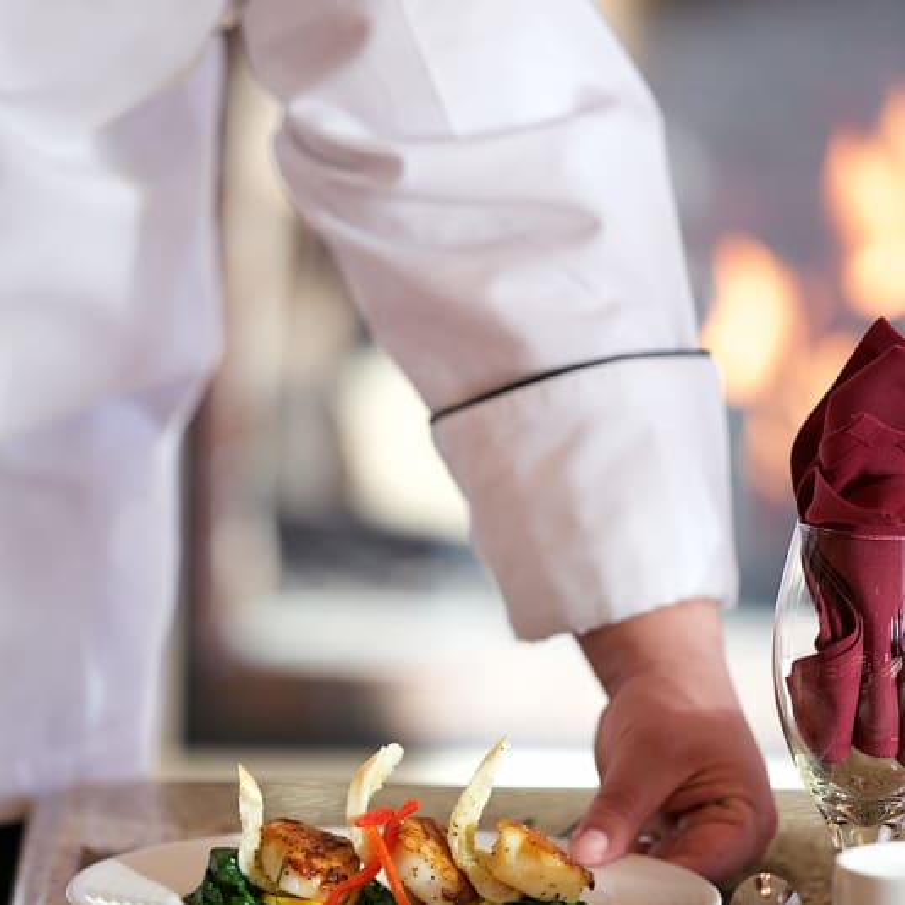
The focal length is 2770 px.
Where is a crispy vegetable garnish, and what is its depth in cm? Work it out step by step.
Position in the image: (469, 828)
Endpoints: (482, 897), (489, 750)
Size in pixels = √((489 - 482)² + (897 - 750)²) = 147 px
Physical size ≈ 6.1 cm
Distance = focal length × physical size / size in pixels = 2770 × 6.1 / 147 = 114.9 cm
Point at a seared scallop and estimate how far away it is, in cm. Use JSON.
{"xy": [432, 868], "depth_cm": 113.5}
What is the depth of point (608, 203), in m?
1.494
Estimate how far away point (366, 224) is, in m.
1.520
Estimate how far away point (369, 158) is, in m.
1.512
